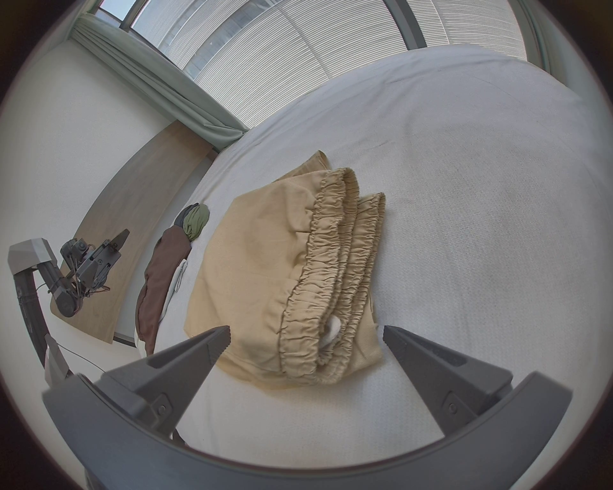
[request] Which is closest to the camera between pixel (269, 267) and pixel (254, 349)? Tell me briefly.
[reply] The closer one is pixel (254, 349).
[request] Find the depth of pixel (192, 254). Use inches. Tell me briefly.
[reply] Somewhere near 15.3 inches.
[request] Depth check: which is nearer the camera, pixel (418, 193) or pixel (376, 379)? Tell me briefly.
[reply] It's pixel (376, 379).
[request] Pixel (376, 379) is how far from pixel (418, 193)? Use inches. Tell me briefly.
[reply] 5.8 inches
[request] Where along the depth axis is pixel (435, 301), counting from the camera? Use inches. Tell me briefly.
[reply] Depth: 3.4 inches.
